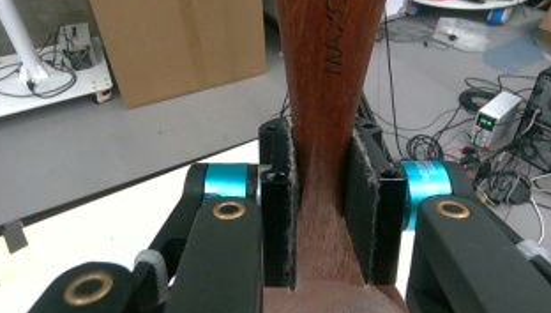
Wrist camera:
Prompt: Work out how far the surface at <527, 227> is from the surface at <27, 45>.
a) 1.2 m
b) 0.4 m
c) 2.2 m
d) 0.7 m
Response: c

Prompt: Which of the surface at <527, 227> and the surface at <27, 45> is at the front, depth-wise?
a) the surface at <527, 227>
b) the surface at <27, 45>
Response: a

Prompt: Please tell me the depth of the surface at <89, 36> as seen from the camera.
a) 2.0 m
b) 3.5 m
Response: a

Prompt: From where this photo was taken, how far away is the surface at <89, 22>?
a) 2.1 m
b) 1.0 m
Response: a

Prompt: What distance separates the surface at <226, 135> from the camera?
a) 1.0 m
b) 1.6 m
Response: b

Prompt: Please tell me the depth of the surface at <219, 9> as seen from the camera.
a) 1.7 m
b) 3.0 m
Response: a

